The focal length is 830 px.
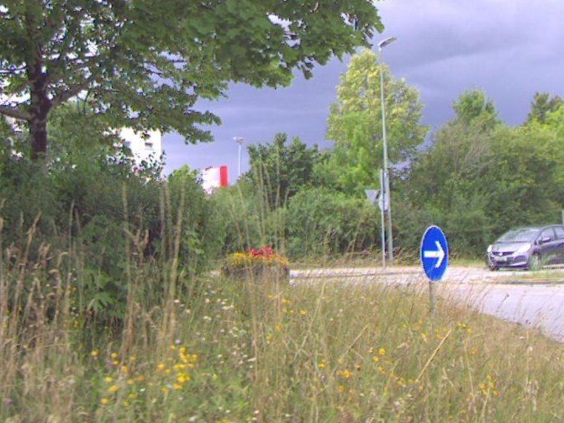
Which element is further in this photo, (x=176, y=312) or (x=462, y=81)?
(x=462, y=81)

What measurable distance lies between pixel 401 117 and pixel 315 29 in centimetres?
3318

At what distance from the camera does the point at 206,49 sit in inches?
217

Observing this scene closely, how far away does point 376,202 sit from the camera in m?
29.8

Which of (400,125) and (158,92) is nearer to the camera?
(158,92)

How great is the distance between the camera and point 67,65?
15654 mm

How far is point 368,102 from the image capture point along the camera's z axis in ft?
113

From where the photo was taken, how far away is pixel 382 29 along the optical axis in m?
31.9

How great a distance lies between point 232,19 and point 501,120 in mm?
34047

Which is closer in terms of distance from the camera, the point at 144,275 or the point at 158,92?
the point at 144,275

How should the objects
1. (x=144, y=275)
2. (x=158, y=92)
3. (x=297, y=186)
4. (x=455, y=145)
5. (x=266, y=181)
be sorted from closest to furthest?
(x=144, y=275) → (x=158, y=92) → (x=297, y=186) → (x=266, y=181) → (x=455, y=145)

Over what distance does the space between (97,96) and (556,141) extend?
26.1 metres

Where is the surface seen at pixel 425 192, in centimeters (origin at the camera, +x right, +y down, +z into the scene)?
(597, -83, 3612)

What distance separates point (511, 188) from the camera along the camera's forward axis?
35572 mm

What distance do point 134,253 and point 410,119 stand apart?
3187 centimetres

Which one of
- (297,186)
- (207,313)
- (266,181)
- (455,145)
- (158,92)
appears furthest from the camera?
(455,145)

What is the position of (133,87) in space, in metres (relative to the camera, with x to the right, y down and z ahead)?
(-2.49, -2.01, 13.59)

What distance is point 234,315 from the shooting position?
7.56 meters

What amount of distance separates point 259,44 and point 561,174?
3693 cm

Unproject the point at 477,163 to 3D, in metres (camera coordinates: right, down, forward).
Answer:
(8.85, -2.17, 39.42)

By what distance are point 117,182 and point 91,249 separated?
1.75 meters

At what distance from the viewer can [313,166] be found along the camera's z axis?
3497 centimetres

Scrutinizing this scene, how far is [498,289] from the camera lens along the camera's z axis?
1675cm
